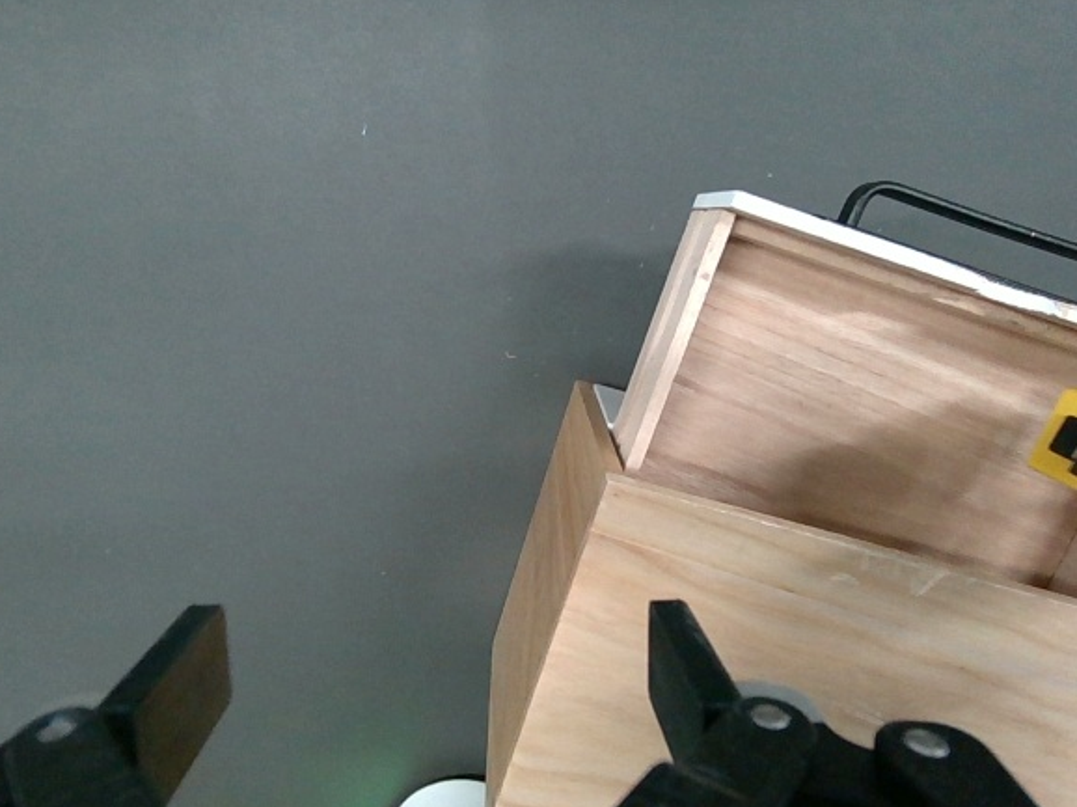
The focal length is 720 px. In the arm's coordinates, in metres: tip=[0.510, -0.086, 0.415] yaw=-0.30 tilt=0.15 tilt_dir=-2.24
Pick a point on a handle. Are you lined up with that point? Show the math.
Handle: at (900, 192)
Where the gripper would land: (502, 335)
Offset right in the image ≈ 0.229 m
Offset up in the image ≈ 0.104 m
Image right, in the arm's axes = (cos(yaw), sin(yaw)) = (cos(-0.30), sin(-0.30)) = (0.955, -0.296)
Image up, in the arm's axes = (-sin(yaw), cos(yaw)) = (0.296, 0.955)
Move = offset right × image right + offset up × image up = 0.229 × (0.955, -0.296) + 0.104 × (0.296, 0.955) = (0.249, 0.032) m
New position = tip + move = (0.510, -0.086) + (0.249, 0.032) = (0.759, -0.054) m
Distance to move = √(0.249² + 0.032²) = 0.251 m
Lined up (within 0.02 m)? 0.251 ≥ 0.02, so no
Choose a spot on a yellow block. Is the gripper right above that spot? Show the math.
Yellow block: at (1049, 463)
Where the gripper would land: (502, 335)
Offset right in the image ≈ 0.307 m
Offset up in the image ≈ -0.042 m
Image right, in the arm's axes = (cos(yaw), sin(yaw)) = (cos(-0.30), sin(-0.30)) = (0.955, -0.296)
Image up, in the arm's axes = (-sin(yaw), cos(yaw)) = (0.296, 0.955)
Move = offset right × image right + offset up × image up = 0.307 × (0.955, -0.296) + (-0.042) × (0.296, 0.955) = (0.281, -0.131) m
New position = tip + move = (0.510, -0.086) + (0.281, -0.131) = (0.791, -0.217) m
Distance to move = √(0.281² + (-0.131)²) = 0.310 m
Lined up (within 0.02 m)? 0.310 ≥ 0.02, so no
